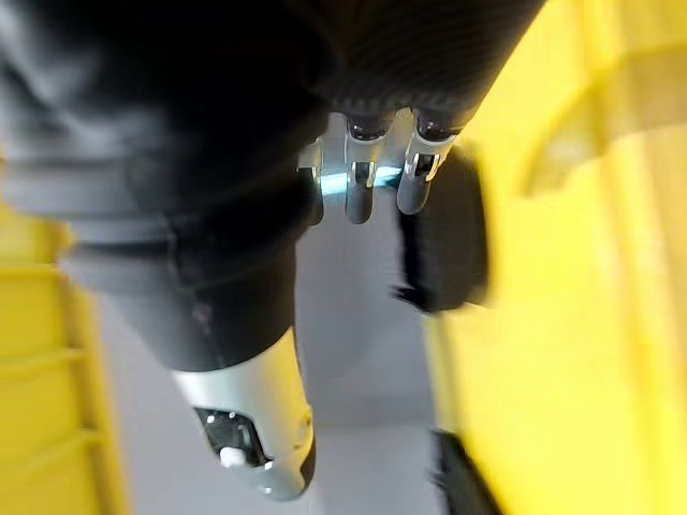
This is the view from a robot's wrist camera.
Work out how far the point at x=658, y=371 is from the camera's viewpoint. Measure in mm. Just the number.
142

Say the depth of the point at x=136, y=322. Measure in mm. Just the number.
68

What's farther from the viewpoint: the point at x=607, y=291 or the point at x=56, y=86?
point at x=607, y=291

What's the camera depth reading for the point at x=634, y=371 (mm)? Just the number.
155

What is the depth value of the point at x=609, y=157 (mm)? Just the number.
156

